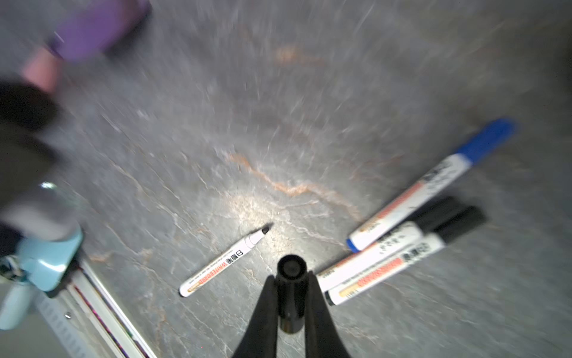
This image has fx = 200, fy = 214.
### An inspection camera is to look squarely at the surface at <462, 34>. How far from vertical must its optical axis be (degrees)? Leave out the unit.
0

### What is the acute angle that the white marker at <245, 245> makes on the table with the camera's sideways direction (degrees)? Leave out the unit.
37

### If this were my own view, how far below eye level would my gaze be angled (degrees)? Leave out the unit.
73

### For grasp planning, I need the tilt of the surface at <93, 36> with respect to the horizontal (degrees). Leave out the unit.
16

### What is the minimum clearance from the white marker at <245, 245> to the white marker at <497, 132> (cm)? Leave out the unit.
7.0

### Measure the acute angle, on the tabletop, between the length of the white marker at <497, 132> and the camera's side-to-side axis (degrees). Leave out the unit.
43

